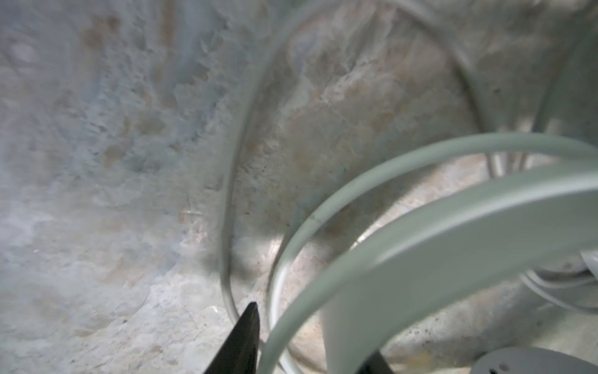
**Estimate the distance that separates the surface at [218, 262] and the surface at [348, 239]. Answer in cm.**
6.0

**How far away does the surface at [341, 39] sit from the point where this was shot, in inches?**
2.6

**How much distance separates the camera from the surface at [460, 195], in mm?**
85

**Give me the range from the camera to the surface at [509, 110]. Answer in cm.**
8.1

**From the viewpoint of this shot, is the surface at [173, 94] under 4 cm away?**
no

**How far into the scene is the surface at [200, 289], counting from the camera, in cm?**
10.0

